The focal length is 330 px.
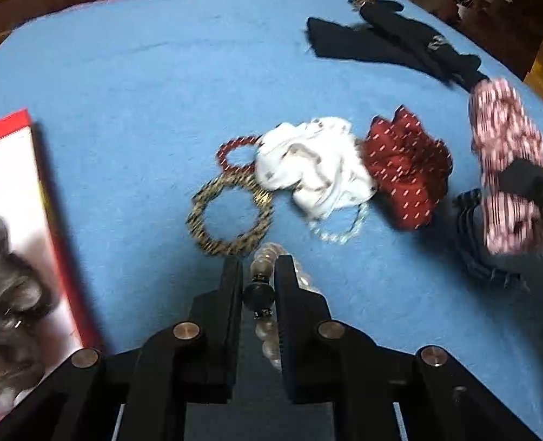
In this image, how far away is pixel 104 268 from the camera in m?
0.19

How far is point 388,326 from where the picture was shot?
0.17 meters

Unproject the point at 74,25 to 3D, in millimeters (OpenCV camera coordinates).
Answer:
(-349, -333, 434)

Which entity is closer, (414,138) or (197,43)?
(414,138)

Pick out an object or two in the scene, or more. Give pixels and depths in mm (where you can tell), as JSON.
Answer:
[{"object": "glossy red bead bracelet", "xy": [234, 153]}, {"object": "table cover", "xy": [132, 72], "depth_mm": 326}, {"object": "dark red dotted cloth scrunchie", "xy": [408, 169], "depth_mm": 193}, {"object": "red-rimmed box", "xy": [37, 164]}, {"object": "white cloth scrunchie", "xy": [310, 164], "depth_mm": 183}]

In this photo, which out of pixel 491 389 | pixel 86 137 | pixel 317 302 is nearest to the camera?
pixel 317 302

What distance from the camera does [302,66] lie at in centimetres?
34.5

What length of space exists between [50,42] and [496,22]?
307.7cm

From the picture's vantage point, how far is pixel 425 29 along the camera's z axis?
36.5 cm

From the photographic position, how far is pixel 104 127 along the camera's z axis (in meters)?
0.27

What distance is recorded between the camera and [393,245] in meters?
0.21

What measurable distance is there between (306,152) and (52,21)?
636 mm

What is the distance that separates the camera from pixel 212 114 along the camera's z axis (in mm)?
282

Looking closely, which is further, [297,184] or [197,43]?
[197,43]

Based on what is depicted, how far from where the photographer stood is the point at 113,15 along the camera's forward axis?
449 mm

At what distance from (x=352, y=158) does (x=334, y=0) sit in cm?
50.4

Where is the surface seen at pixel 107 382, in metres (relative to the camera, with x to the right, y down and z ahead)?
(-0.039, 0.041, 0.067)

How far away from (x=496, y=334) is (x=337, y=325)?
0.16 metres
